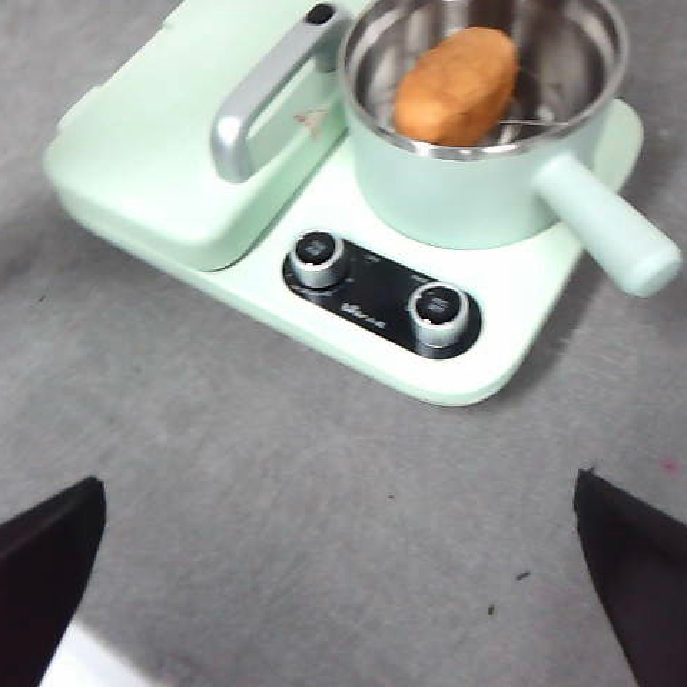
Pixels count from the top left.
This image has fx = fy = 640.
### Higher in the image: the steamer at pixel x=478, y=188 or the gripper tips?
the steamer at pixel x=478, y=188

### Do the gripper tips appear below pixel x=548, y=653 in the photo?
no

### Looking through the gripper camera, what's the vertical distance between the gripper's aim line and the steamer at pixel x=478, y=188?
up by 2.3 cm

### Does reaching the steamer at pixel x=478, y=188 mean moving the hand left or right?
right

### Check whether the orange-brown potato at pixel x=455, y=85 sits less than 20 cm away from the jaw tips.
no

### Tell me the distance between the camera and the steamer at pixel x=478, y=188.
about 35.0 cm

